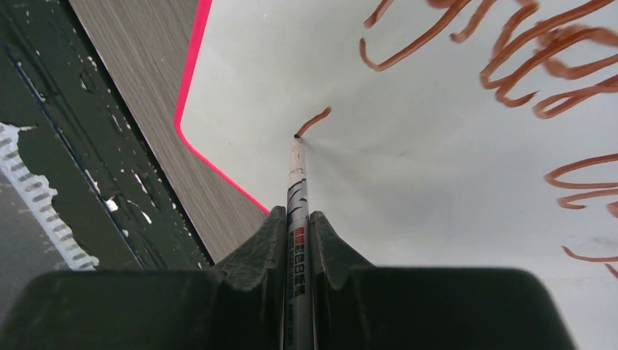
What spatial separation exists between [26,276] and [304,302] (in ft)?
1.156

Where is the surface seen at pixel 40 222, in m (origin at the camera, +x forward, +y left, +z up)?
(0.296, 0.252, -0.042)

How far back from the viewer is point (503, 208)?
0.142 meters

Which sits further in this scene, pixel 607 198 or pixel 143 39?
pixel 143 39

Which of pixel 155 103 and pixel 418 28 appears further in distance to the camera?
pixel 155 103

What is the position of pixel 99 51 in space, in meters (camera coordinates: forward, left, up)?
(0.261, 0.172, 0.107)

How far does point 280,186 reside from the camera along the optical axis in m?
0.231

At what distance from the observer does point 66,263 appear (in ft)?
1.009

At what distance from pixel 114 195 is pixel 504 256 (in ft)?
1.019

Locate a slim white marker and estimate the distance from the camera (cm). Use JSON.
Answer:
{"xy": [297, 185], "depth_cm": 15.1}

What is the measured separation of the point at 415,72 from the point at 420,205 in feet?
0.254

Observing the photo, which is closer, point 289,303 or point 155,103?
point 289,303

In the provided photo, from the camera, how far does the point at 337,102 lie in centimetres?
14.9

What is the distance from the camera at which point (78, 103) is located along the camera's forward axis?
270 mm

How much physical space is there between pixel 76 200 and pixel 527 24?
0.349 meters

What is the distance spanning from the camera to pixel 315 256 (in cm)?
9.5

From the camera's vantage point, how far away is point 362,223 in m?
0.211

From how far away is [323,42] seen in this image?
0.428 feet
